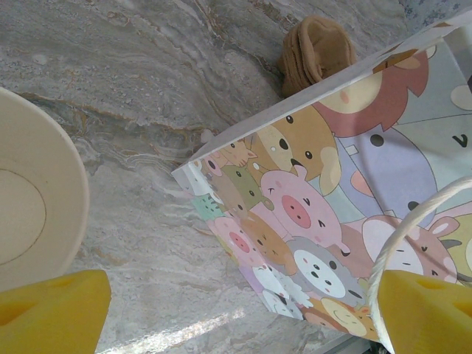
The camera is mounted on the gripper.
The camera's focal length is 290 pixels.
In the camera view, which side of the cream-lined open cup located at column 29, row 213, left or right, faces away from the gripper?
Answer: left
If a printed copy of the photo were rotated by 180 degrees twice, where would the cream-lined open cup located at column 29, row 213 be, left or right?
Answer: left
